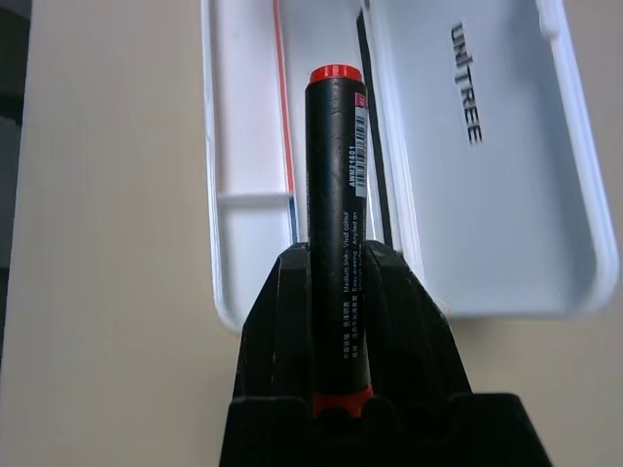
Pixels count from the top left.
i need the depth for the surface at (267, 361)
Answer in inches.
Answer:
3.1
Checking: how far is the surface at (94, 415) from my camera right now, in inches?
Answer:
6.4
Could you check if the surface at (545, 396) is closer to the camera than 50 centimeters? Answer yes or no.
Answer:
Yes
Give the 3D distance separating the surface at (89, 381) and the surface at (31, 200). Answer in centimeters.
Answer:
8.6
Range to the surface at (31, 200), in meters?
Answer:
0.175
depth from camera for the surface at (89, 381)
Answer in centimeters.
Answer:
16.5
